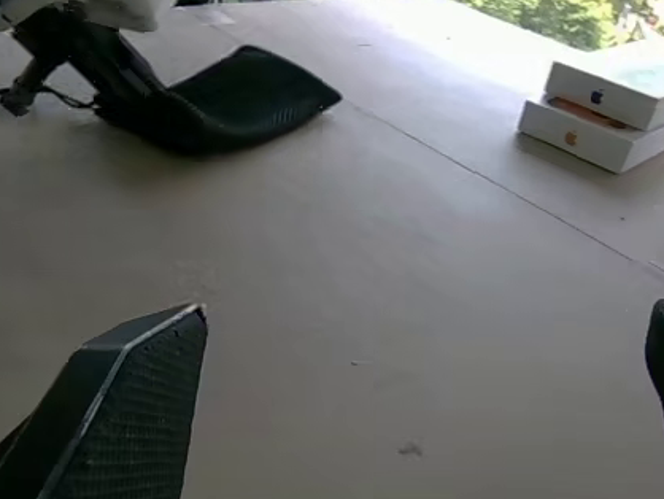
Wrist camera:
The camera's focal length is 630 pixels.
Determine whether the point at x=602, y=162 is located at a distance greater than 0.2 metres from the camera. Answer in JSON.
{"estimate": true}

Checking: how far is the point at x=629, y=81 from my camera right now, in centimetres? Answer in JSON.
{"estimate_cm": 48.0}

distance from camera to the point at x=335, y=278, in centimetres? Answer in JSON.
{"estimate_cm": 31.4}

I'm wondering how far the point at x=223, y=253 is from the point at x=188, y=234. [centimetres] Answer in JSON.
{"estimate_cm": 2.4}

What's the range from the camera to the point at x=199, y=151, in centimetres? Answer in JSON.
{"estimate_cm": 40.8}

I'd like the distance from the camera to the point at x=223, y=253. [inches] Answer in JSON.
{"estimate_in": 12.7}

